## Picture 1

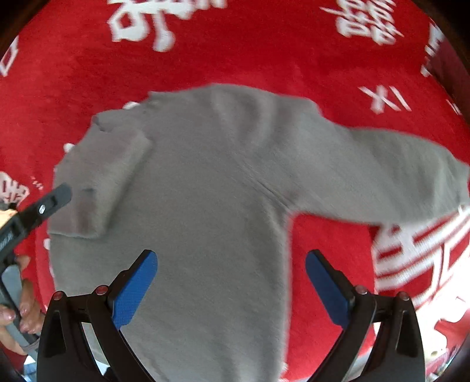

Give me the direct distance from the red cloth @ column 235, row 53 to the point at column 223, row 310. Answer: 340 mm
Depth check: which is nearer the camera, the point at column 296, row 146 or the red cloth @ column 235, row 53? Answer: The point at column 296, row 146
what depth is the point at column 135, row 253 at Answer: 180 mm
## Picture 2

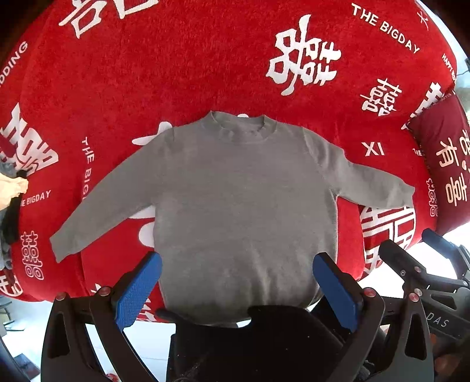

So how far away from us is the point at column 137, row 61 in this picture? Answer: 239 mm
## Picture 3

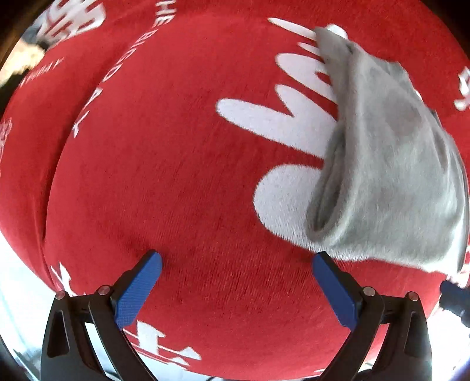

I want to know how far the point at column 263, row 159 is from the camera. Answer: 118 mm
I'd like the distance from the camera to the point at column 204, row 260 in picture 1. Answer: 166 mm
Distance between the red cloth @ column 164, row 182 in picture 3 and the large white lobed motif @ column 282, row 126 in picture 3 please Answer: 93 mm
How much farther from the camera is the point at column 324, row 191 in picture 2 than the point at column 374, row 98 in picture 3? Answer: 292 mm
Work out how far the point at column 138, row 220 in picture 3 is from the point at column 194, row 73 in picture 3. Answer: 132 mm
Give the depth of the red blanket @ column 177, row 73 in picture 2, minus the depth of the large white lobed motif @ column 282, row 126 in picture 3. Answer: 168 mm
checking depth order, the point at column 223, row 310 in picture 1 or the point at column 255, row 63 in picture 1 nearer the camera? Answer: The point at column 223, row 310 in picture 1
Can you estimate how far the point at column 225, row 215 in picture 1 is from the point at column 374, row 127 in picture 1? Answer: 246 mm
